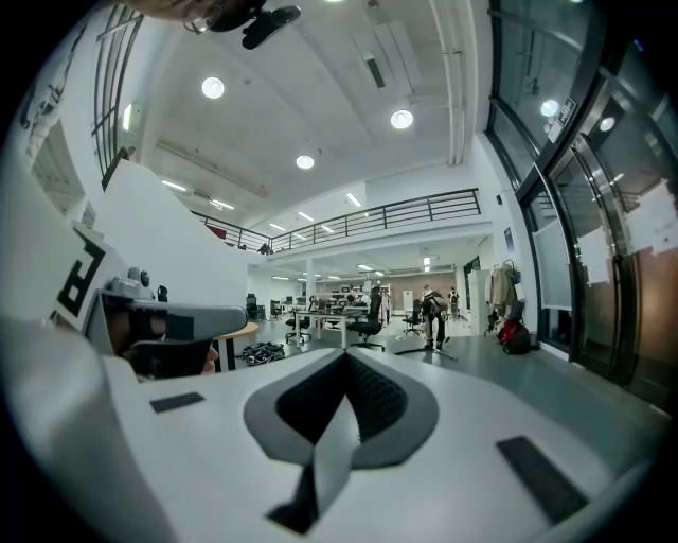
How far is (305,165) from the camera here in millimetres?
4547

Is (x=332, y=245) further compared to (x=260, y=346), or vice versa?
(x=332, y=245)

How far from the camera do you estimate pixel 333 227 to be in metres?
5.942

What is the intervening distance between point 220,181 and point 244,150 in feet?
8.002

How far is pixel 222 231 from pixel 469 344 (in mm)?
8524

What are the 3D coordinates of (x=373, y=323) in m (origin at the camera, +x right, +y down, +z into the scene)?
(0.532, 1.014, 2.834)

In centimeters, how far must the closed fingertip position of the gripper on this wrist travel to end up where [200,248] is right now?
452.1

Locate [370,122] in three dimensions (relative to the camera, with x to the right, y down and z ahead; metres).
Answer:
(0.779, -4.487, 3.808)

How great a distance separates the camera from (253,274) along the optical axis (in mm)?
6961

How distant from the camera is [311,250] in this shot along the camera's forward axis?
568.1 cm

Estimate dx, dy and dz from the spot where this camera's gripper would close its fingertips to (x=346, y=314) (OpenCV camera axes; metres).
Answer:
(0.049, 0.788, 2.788)

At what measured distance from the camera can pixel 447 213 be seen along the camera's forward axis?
3.916 m

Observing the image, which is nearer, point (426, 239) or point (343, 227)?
point (426, 239)

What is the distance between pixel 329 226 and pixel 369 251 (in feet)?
6.358

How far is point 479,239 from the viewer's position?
3946 mm

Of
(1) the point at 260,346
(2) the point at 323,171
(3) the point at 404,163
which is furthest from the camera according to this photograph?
(2) the point at 323,171

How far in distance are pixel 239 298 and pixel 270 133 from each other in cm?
541.5

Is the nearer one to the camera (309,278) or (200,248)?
(200,248)

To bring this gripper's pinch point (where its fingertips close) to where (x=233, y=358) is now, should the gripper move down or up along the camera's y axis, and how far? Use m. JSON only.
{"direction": "down", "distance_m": 0.864}

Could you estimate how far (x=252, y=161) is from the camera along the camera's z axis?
16.316ft

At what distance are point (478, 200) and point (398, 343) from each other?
4.484 metres

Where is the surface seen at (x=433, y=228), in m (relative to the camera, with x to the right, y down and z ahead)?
(2.327, -1.065, 3.778)

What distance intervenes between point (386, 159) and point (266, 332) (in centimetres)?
679.3

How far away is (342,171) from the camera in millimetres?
5419

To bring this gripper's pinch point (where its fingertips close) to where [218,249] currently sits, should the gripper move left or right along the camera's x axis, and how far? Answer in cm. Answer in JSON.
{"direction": "left", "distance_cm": 334.2}

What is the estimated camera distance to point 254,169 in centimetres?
532.0

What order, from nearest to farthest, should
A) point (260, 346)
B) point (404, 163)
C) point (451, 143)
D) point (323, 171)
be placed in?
point (260, 346), point (451, 143), point (404, 163), point (323, 171)
